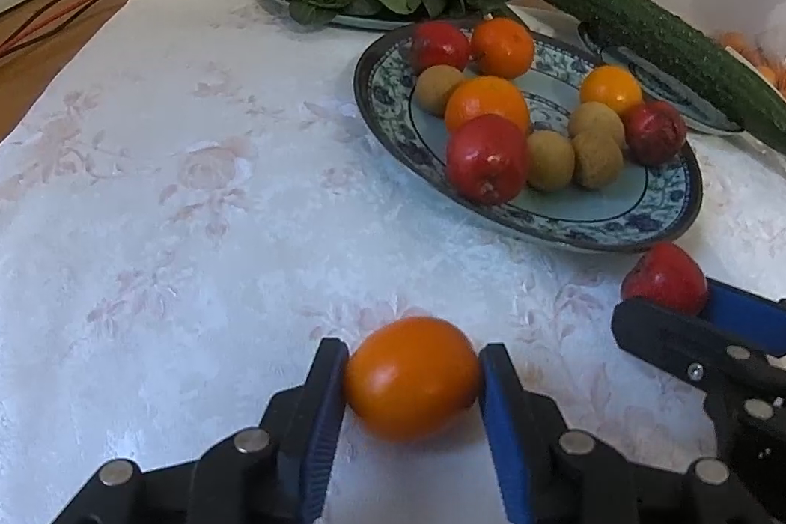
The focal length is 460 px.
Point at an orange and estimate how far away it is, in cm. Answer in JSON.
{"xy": [410, 378], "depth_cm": 10.1}
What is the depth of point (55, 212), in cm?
14.2
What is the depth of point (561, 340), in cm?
14.5
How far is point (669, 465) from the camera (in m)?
0.12
